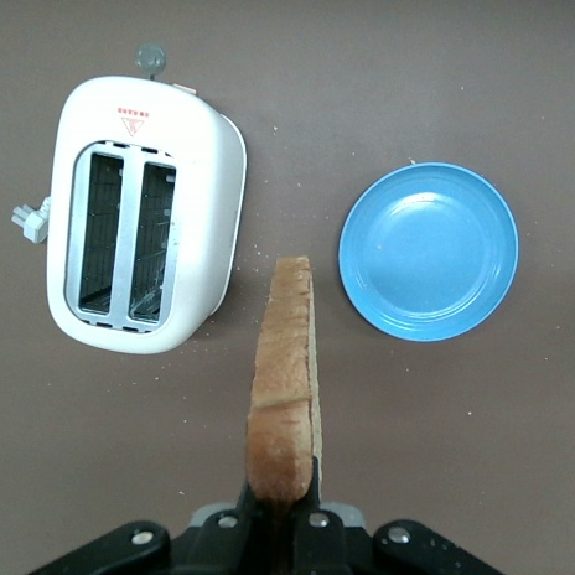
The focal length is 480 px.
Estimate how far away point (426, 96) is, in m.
0.52
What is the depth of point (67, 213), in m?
0.38
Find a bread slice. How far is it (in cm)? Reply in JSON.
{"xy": [283, 426], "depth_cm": 13.3}
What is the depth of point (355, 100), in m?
0.52
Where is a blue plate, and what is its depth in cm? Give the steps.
Pixel: (429, 241)
Opposite edges: (428, 162), (428, 340)
Size in pixels = 340 - 162 = 178 px
True size ≈ 19.7 cm
Depth = focal length · true size / size in pixels = 480 · 19.7 / 178 = 53.1 cm
